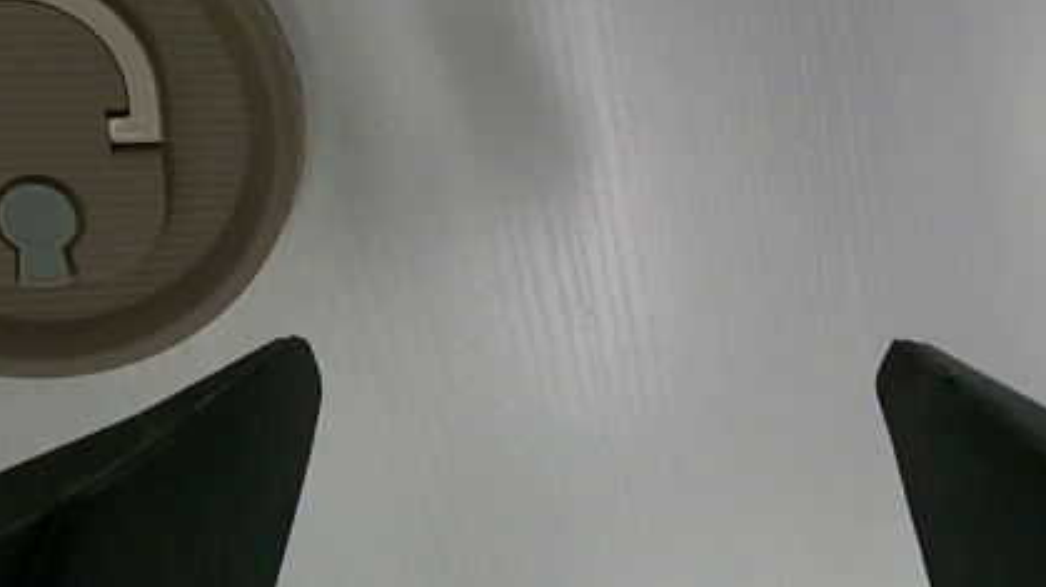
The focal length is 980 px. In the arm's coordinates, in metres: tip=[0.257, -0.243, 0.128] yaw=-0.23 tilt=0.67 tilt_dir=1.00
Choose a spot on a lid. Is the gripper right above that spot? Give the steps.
Lid: at (43, 111)
Where the gripper would land: (495, 214)
Gap right in the image ≈ -0.102 m
Gap up in the image ≈ 0.031 m
Image right, in the arm's axes = (cos(yaw), sin(yaw)) = (cos(-0.23), sin(-0.23)) = (0.974, -0.228)
Image up, in the arm's axes = (-sin(yaw), cos(yaw)) = (0.228, 0.974)
Move = gap right × image right + gap up × image up = -0.102 × (0.974, -0.228) + 0.031 × (0.228, 0.974) = (-0.092, 0.053) m
Target = tip + move = (0.257, -0.243) + (-0.092, 0.053) = (0.165, -0.190) m
Distance to move = √((-0.092)² + 0.053²) = 0.106 m
Lined up (within 0.02 m)? 0.106 ≥ 0.02, so no
